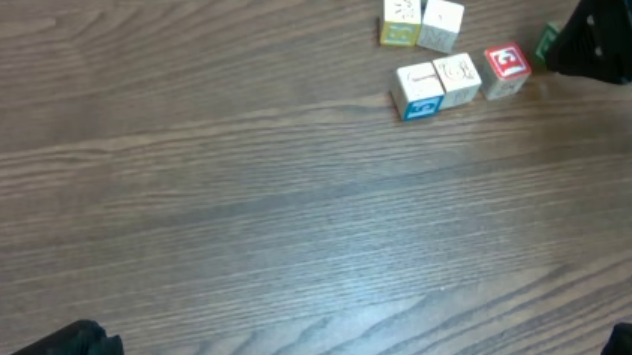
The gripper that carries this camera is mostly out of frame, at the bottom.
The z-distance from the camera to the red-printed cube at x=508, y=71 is 378 millimetres.
